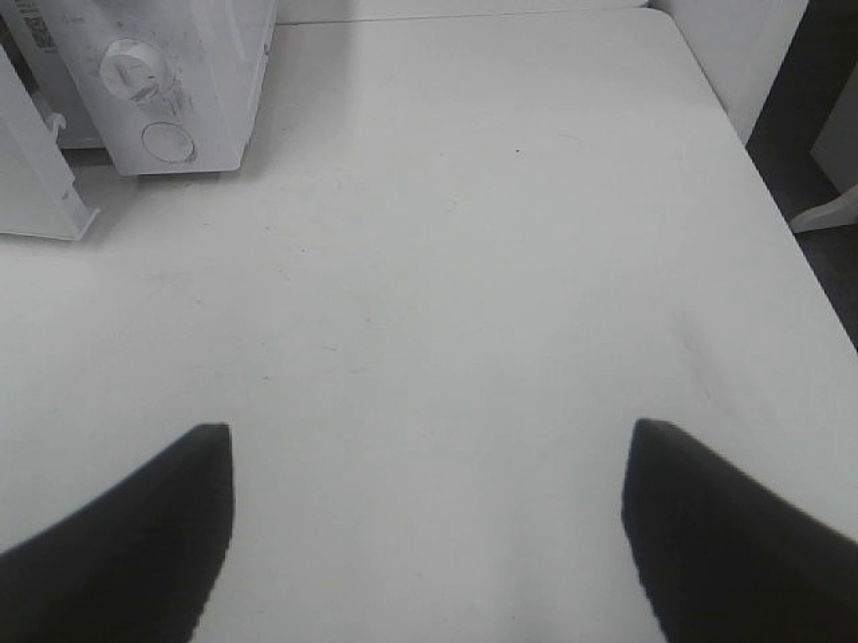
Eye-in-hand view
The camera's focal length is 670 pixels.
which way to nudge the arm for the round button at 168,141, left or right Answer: Left.
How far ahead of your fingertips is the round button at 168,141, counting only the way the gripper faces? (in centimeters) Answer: 39.9 cm.
